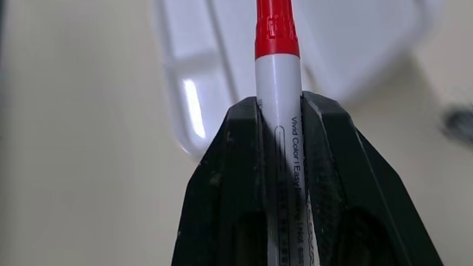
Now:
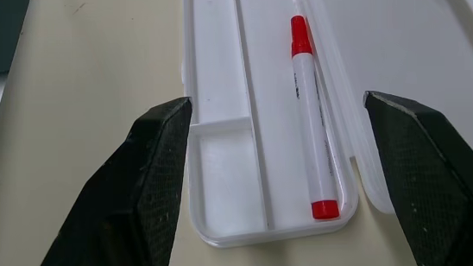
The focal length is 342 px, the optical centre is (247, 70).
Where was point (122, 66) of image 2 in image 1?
[99, 25]
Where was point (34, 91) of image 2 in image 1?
[23, 59]
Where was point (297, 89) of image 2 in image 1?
hidden
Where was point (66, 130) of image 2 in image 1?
[58, 87]
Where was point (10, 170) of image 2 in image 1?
[15, 127]
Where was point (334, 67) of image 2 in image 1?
out of view
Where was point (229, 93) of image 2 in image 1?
[197, 32]
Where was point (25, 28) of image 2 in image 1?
[5, 7]
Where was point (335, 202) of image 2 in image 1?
hidden
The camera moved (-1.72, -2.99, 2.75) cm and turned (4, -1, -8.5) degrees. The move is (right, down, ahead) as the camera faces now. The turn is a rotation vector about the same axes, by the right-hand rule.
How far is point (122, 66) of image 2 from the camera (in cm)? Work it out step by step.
Same point in image 1: (99, 25)
Lens distortion: small
Without the rotation = (99, 25) rotated by (-4, 1, 8.5) degrees = (114, 29)
Parallax in y = 29 - 66 = -37 px
Pixels from centre = 29 - 70 = -41 px
Depth = (focal length * move down - pixels from centre * move ahead) / parallax = (342 * (-2.99) - (-41) * 2.75) / (-37) = (-1022.58 - (-112.75)) / (-37) = -909.83 / (-37) = 24.6 cm
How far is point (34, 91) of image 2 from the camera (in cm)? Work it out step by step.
Same point in image 1: (23, 59)
Lens distortion: small
Without the rotation = (23, 59) rotated by (-4, 1, 8.5) degrees = (34, 51)
Parallax in y = 51 - 91 = -40 px
Pixels from centre = 51 - 70 = -19 px
Depth = (focal length * move down - pixels from centre * move ahead) / parallax = (342 * (-2.99) - (-19) * 2.75) / (-40) = (-1022.58 - (-52.25)) / (-40) = -970.33 / (-40) = 24.3 cm
